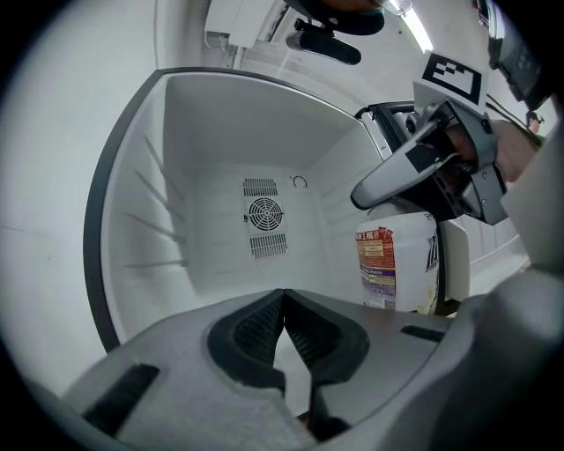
Query: Order the spot at pixel (x=397, y=165) and the open fridge @ (x=221, y=141) by distance to the camera: which is closest?
Result: the spot at pixel (x=397, y=165)
Query: Next, the distance between the open fridge @ (x=221, y=141) and the spot at pixel (x=222, y=222). Use inches. No need to be exact.
Result: 6 inches
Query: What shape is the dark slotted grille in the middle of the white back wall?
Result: Round
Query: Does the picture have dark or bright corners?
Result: Dark corners
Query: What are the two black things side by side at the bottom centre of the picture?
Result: They are the black fingers of a gripper.
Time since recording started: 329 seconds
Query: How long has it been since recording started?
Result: 329 seconds
